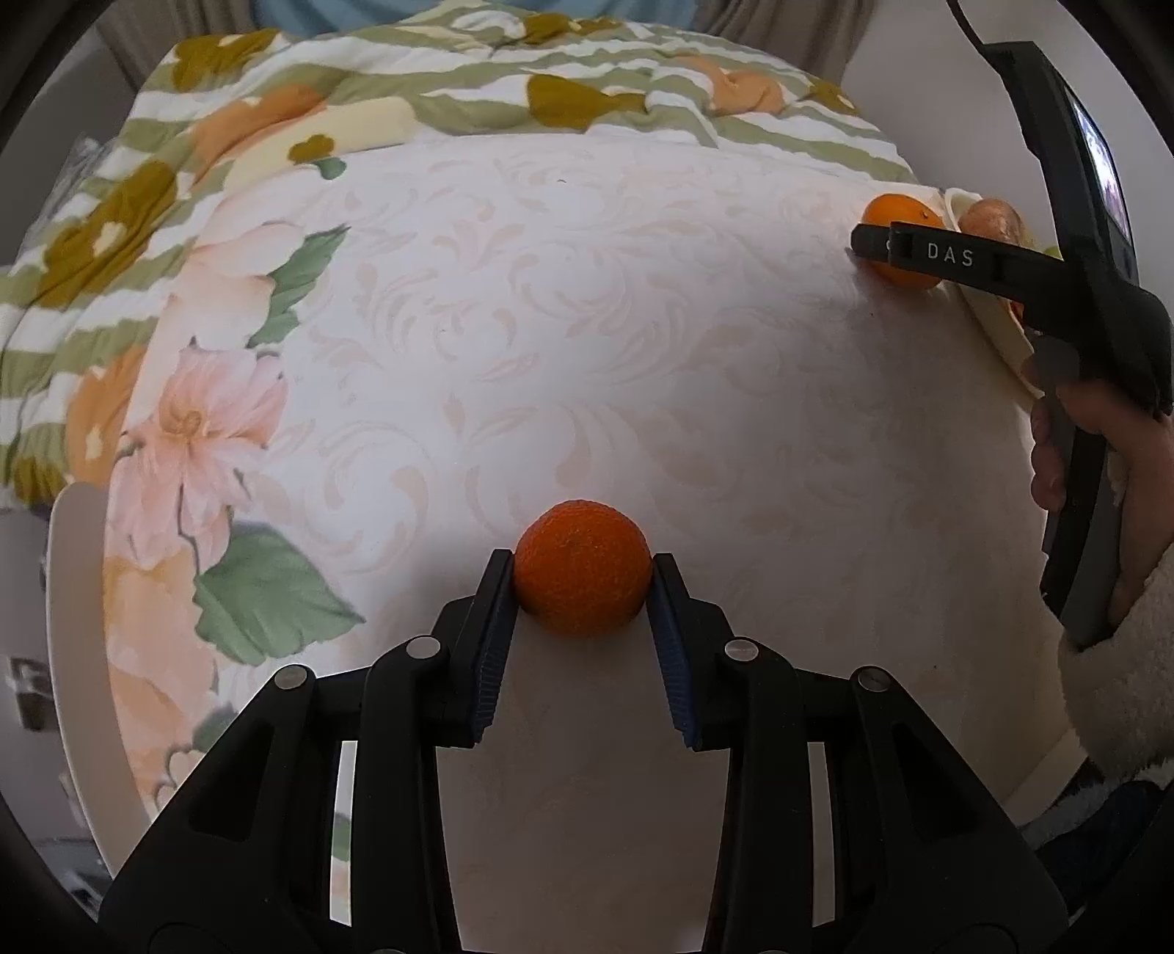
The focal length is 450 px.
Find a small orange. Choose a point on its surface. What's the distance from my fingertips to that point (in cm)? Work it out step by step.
Where the fingertips would meet: pixel (582, 567), depth ≈ 13.1 cm
Small orange: pixel (580, 561), depth ≈ 10.1 cm
Forward = object depth − fingertip depth = 10.1 − 13.1 = -3.0 cm
Right of the fingertips ≈ 0.0 cm
Down from the fingertips ≈ -0.9 cm
Total distance = √(forward² + right² + down²) = √((-3.0)² + 0.0² + (-0.9)²) = 3.1 cm
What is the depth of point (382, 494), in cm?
13.3
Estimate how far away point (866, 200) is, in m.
0.23
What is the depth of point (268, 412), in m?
0.14
